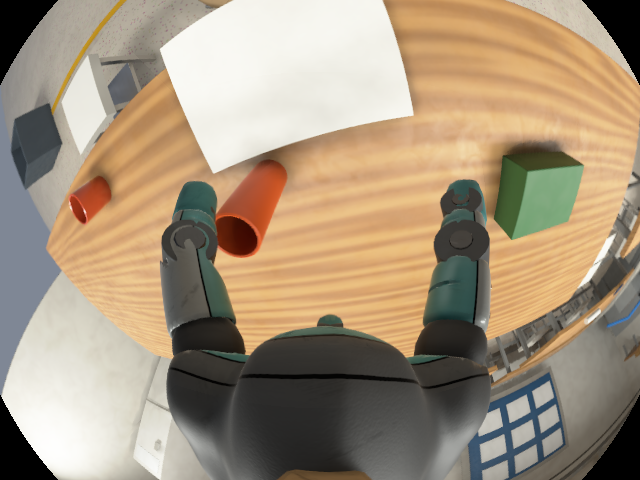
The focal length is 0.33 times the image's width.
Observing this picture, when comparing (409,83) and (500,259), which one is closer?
(409,83)

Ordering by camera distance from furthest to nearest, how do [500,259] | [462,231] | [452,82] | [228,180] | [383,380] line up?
[500,259] > [228,180] > [452,82] > [462,231] > [383,380]

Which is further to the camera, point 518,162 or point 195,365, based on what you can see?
point 518,162

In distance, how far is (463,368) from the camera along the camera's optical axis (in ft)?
0.124

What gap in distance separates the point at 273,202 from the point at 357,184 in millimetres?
122

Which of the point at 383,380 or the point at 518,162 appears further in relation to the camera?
the point at 518,162

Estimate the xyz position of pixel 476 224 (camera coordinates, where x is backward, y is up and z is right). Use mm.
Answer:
(-67, 6, 60)

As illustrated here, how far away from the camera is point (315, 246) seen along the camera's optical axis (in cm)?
34.4

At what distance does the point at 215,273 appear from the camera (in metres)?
0.068

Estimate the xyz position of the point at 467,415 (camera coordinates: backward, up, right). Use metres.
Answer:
(-0.030, -0.042, 0.035)

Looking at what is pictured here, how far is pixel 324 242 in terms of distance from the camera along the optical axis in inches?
13.30

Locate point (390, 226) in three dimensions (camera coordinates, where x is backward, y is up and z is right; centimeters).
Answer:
(-31.3, 2.1, 10.7)

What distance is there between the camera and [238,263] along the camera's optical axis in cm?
37.8

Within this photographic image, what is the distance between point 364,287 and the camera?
406mm

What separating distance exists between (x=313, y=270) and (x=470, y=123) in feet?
1.125

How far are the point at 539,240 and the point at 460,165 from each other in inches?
13.36

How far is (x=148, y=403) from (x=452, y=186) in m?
4.614

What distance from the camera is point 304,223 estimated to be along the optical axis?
1.037ft

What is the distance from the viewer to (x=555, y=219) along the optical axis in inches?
8.19

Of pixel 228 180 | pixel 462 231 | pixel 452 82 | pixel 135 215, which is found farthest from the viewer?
pixel 135 215

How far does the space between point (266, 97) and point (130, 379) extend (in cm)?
456.7

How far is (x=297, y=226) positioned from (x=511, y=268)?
1.660 ft

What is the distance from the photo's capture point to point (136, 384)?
2.161m
